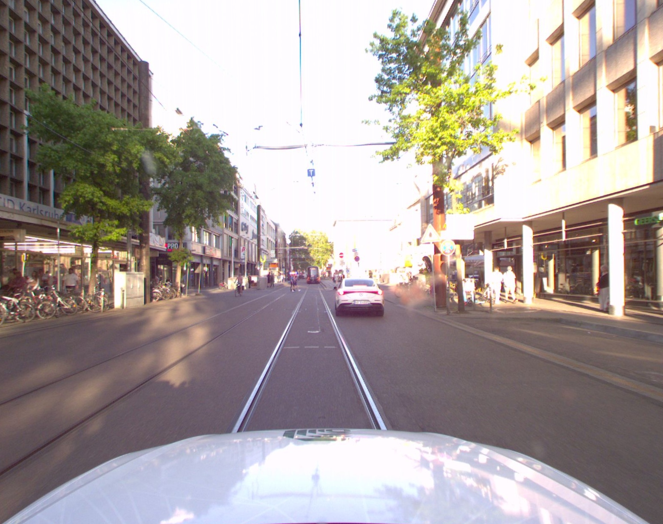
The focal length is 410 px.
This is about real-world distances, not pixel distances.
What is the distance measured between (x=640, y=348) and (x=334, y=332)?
6697 mm

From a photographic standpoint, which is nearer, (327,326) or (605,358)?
(605,358)

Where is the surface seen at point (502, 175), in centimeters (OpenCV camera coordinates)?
(771, -388, 1934)

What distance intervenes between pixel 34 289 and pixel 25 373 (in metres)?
12.4

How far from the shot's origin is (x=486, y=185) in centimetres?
2392

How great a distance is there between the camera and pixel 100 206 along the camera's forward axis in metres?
16.0

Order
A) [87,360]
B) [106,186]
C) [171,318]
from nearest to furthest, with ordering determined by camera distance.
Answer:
[87,360] → [171,318] → [106,186]

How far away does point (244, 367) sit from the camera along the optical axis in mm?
7031

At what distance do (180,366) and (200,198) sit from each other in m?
19.2

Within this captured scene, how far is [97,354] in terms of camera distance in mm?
8111

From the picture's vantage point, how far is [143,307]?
63.2ft

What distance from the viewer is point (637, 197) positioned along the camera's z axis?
558 inches

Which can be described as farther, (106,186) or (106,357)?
(106,186)

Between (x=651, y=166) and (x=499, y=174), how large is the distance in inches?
296

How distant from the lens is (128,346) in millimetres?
9039

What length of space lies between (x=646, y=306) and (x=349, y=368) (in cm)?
1559

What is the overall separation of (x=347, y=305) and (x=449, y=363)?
7.57 meters

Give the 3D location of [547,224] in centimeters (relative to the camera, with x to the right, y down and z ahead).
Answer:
(1089, -184, 2164)

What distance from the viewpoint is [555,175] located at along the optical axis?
55.3 ft

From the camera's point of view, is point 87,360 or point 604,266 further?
point 604,266

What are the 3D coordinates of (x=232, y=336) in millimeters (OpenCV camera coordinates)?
(-2600, 1911, 10520)

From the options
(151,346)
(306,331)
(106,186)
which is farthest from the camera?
(106,186)

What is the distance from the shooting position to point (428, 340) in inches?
386
